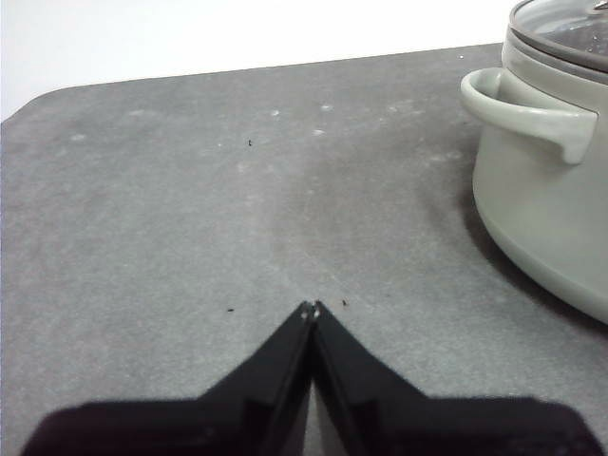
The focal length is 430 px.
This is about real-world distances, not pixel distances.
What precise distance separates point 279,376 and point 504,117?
163 mm

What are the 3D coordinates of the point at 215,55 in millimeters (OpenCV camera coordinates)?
(-153, -277, 693)

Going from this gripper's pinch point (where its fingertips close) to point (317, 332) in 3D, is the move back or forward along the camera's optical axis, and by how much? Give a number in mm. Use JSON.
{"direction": "back", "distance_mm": 25}

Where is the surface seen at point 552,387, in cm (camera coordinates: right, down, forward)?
(12.0, 7.9, 21.5)

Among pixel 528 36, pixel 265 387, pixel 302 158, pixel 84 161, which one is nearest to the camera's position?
pixel 265 387

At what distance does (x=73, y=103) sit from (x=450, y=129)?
524 mm

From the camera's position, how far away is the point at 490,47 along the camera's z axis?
0.692 metres

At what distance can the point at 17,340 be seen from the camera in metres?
0.264

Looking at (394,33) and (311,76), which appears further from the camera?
(394,33)

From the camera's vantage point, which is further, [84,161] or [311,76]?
[311,76]

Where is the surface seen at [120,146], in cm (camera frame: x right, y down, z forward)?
(-21.5, -9.2, 48.8)

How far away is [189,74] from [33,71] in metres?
0.241

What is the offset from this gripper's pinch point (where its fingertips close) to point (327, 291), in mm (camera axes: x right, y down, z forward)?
(11, 14, 148)

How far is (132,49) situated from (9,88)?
0.211 metres

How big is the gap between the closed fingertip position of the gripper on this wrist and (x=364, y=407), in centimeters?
6.8

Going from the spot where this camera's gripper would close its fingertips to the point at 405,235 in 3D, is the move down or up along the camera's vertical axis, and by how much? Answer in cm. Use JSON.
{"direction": "up", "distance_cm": 2.2}

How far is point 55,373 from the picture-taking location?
0.243 meters

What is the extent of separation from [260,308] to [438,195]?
183mm

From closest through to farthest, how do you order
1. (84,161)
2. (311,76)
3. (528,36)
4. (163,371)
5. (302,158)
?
(528,36), (163,371), (302,158), (84,161), (311,76)

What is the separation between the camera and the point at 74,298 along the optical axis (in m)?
0.291

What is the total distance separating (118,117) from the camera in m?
0.567

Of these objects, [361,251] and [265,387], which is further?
[361,251]

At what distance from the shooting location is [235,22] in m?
0.667

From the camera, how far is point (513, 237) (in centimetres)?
25.1

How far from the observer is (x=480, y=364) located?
22.8cm

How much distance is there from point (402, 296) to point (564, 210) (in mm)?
103

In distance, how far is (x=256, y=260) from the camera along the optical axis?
310mm
